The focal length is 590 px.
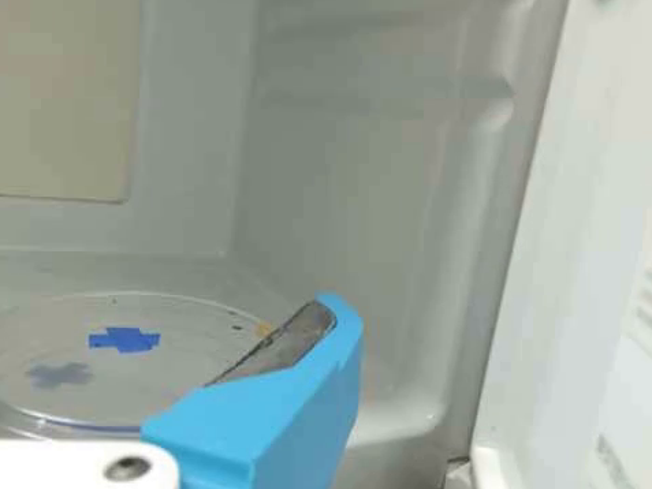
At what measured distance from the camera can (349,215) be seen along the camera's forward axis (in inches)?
13.51

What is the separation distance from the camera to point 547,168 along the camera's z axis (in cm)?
20.7

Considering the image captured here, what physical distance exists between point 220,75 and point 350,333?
0.39 metres

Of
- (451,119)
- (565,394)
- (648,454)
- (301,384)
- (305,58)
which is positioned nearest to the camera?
(301,384)

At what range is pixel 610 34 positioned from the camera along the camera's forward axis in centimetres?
18.6

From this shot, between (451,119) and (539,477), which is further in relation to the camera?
(451,119)

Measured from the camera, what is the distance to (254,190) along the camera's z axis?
455 millimetres

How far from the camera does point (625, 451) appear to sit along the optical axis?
0.15m

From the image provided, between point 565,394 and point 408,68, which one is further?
point 408,68

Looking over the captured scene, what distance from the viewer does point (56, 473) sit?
64 mm

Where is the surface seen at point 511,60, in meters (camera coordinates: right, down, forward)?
(0.074, -0.073, 0.239)

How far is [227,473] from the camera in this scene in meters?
0.07

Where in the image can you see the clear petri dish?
(179, 388)

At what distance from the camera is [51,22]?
1.306ft

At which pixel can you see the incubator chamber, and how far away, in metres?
[356,211], 0.336 metres

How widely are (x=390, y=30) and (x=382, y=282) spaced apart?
132 millimetres

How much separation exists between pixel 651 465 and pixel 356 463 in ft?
0.43

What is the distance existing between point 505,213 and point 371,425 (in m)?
0.10

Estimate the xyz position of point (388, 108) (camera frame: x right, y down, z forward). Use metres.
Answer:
(0.033, -0.071, 0.312)
